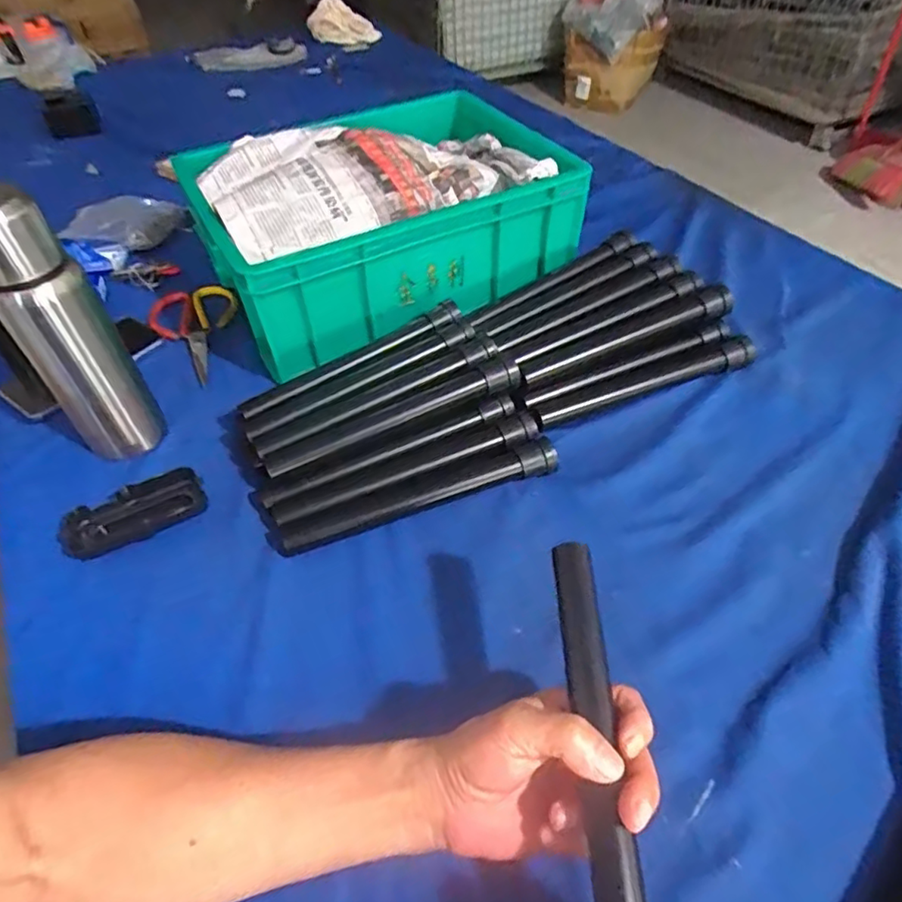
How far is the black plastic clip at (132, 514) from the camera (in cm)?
52.1
